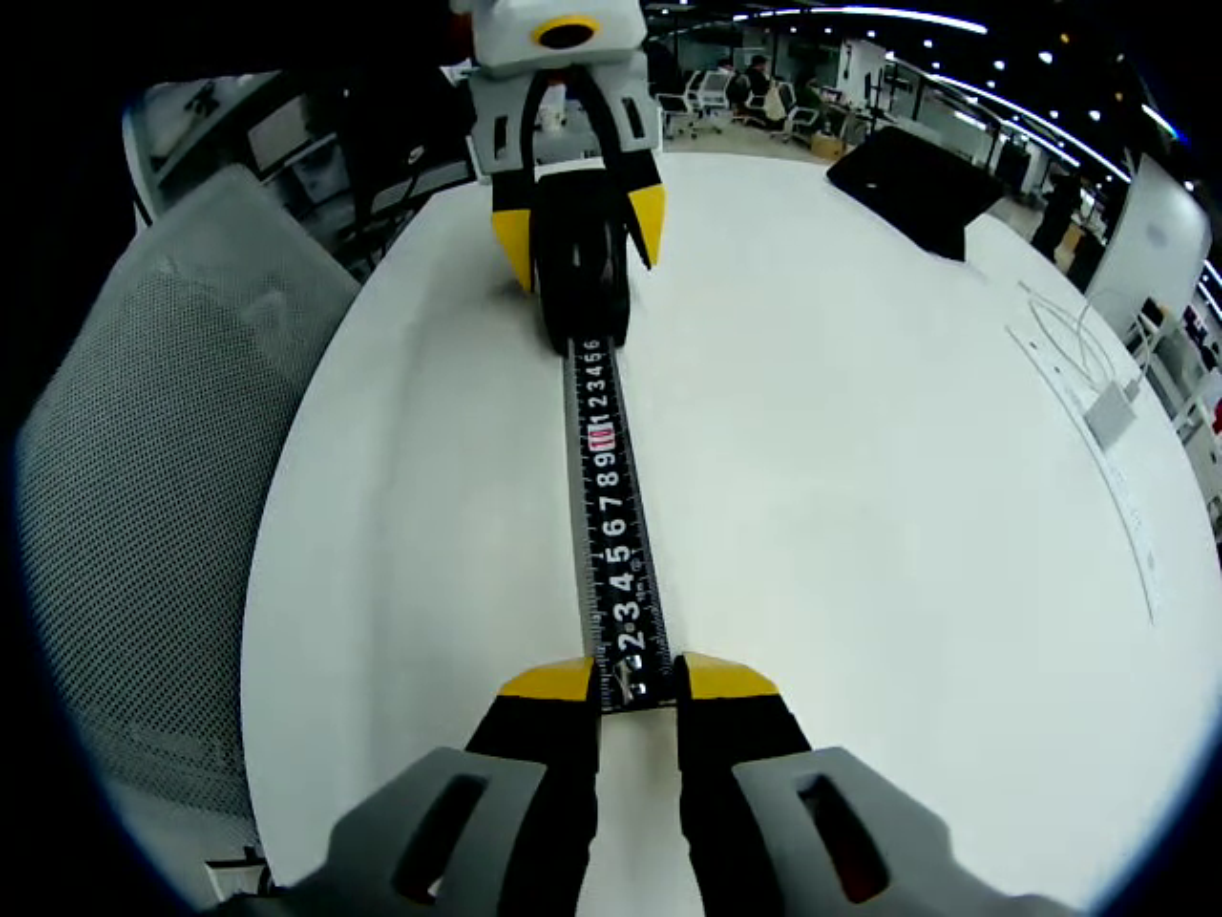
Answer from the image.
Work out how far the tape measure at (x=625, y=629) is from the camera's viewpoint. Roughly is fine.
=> around 5 in
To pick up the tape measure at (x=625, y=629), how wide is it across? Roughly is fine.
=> around 1 in
